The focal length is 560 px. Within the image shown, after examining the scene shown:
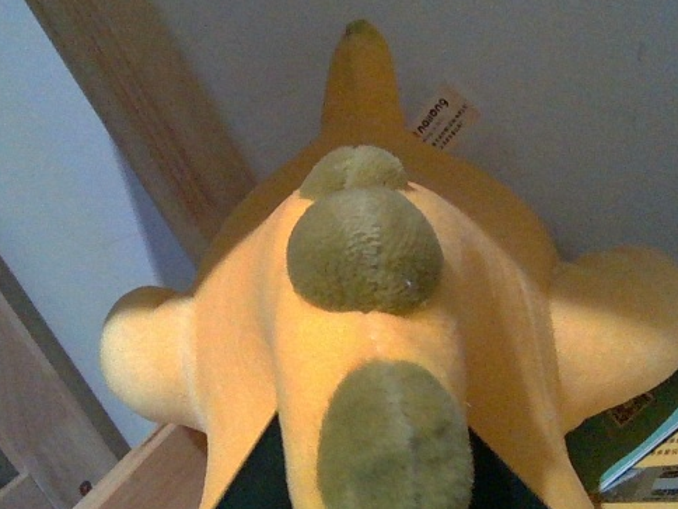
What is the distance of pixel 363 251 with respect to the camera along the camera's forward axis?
6.7cm

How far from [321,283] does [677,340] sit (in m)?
0.125

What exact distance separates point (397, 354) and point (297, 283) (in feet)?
0.052

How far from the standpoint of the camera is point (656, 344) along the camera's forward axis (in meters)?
0.148

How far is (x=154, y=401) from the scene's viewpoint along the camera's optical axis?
161mm

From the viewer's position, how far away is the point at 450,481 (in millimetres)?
58

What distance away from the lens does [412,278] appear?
0.068 meters

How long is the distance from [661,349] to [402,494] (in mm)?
121

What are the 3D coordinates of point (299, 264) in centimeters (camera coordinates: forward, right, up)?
(7.1, -0.5, -0.1)

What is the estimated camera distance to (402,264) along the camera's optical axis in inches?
2.66

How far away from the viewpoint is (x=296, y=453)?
2.55 inches

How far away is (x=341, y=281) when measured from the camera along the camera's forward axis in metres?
0.068

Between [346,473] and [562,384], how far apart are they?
0.096 meters

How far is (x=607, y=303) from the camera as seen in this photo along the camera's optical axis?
149 millimetres

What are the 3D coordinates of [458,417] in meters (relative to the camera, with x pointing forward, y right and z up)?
(0.063, 0.013, -0.018)

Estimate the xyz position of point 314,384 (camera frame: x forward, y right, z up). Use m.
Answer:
(0.066, -0.003, -0.016)
